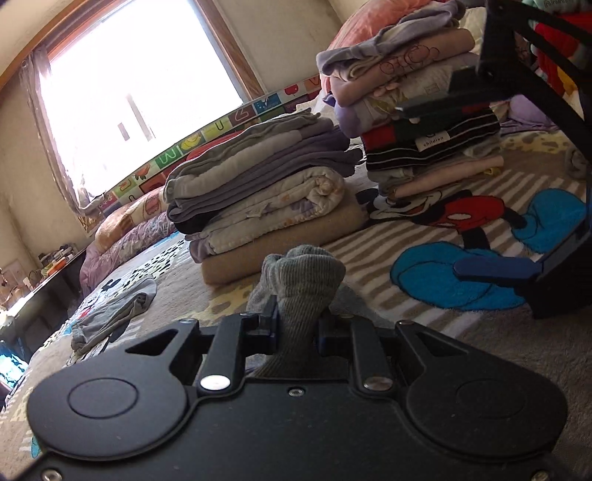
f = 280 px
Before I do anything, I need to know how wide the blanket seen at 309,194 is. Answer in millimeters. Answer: Looks like 55 mm.
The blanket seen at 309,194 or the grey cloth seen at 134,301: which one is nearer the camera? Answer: I'd say the blanket.
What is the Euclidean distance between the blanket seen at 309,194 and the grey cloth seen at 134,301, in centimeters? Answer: About 37.9 cm, straight-line.
